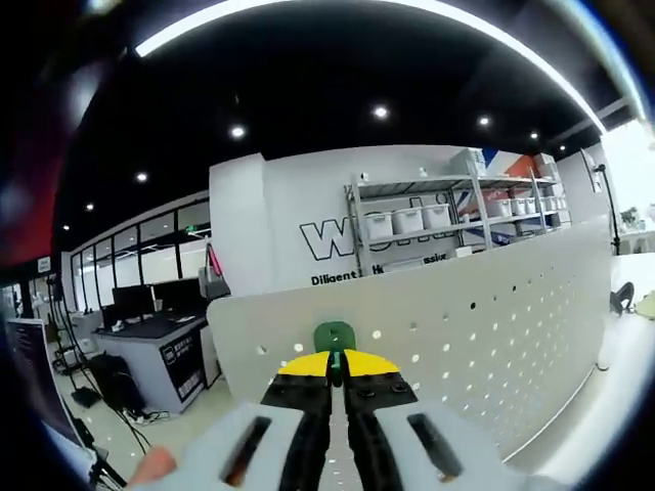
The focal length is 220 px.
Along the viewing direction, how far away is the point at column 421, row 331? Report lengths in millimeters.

~131mm

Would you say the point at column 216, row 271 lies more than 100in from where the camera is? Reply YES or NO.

NO

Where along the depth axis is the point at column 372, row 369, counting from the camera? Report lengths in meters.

~0.08m

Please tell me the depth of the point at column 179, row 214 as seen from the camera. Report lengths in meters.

~2.98m

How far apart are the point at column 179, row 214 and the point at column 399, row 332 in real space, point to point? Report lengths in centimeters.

~395cm

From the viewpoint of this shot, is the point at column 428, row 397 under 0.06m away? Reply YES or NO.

NO

